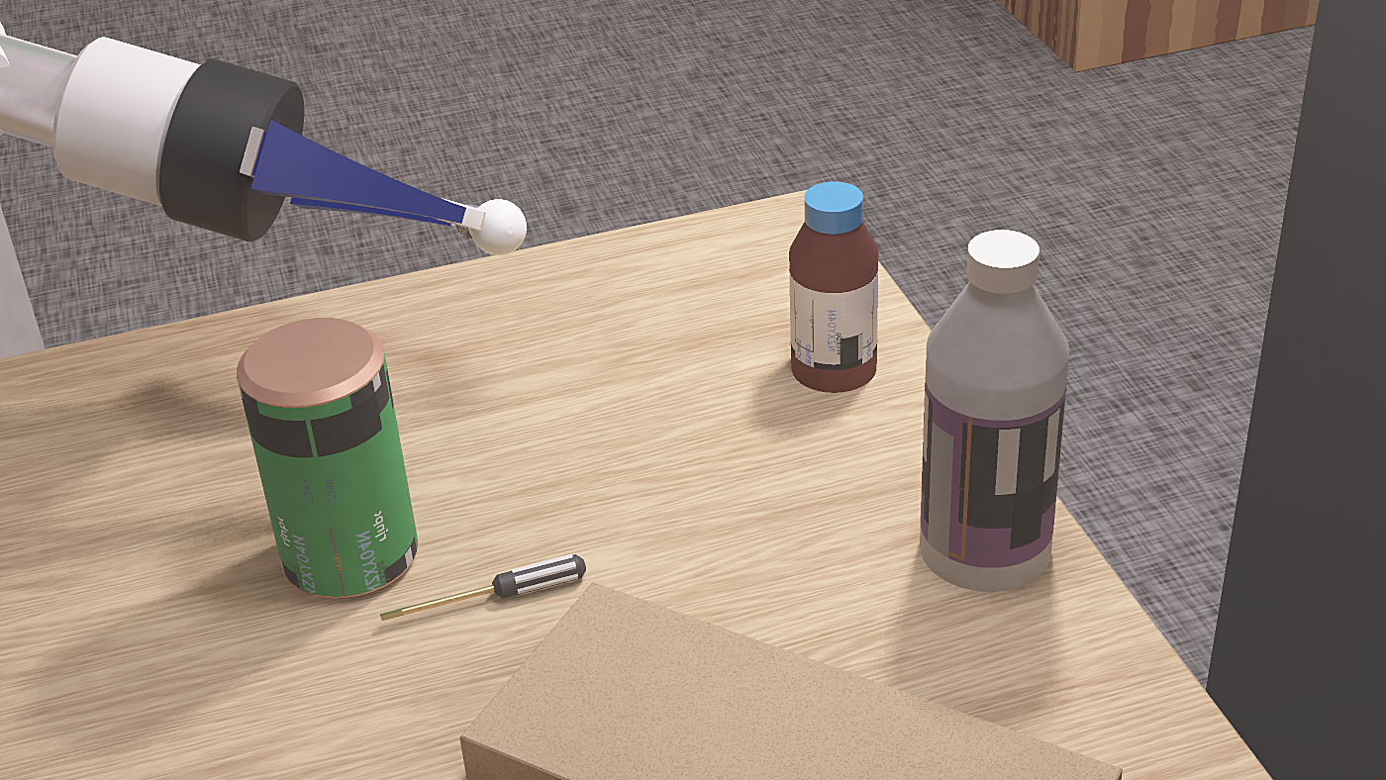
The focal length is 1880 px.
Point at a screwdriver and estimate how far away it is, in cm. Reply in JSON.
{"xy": [512, 583], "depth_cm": 87.9}
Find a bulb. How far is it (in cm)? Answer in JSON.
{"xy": [498, 228], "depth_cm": 91.1}
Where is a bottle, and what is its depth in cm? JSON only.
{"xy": [993, 423], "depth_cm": 81.5}
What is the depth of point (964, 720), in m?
0.775
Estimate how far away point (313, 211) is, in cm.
241.8
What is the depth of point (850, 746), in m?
0.766
